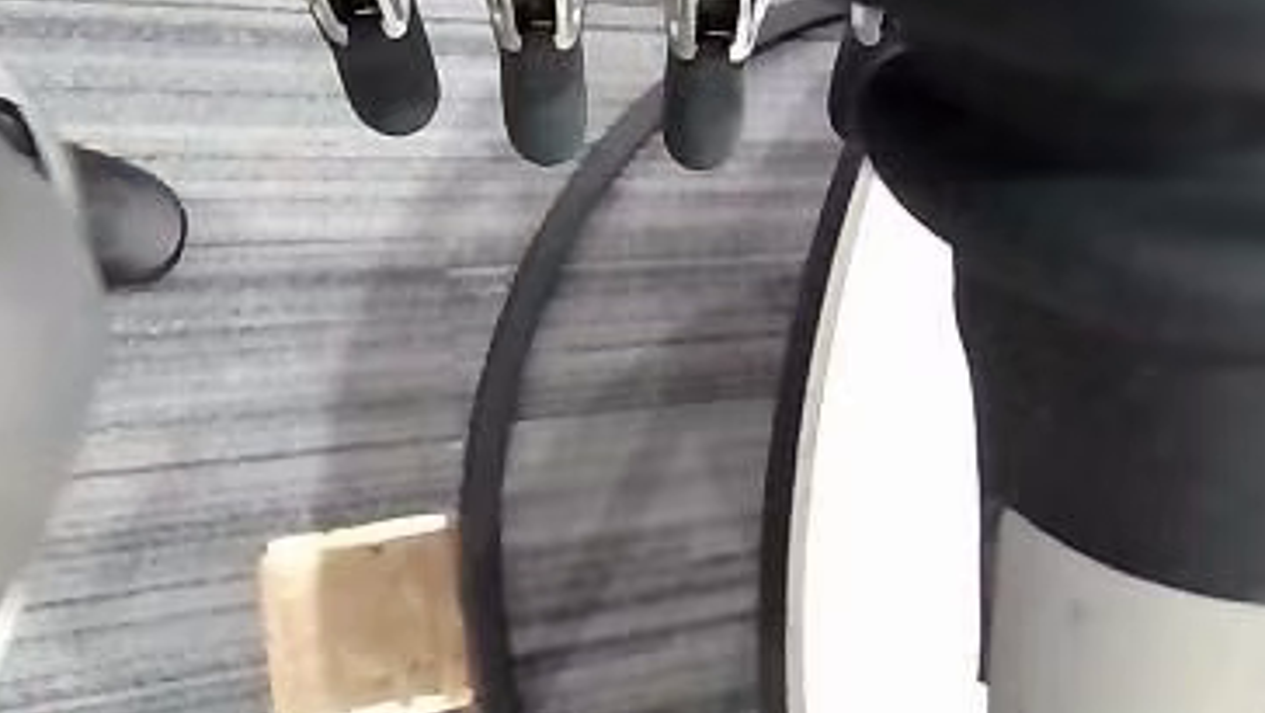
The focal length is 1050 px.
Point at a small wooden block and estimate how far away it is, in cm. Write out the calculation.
Position in the image: (363, 599)
Opposite edges: (267, 643), (460, 616)
Size in pixels = sqrt((460 - 267)^2 + (643 - 616)^2) = 195 px
Real size ≈ 10.1 cm
Distance = focal length * real size / size in pixels = 1050 * 10.1 / 195 = 54.4 cm
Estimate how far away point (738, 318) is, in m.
0.665
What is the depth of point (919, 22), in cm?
6.1
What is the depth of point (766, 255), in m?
0.675
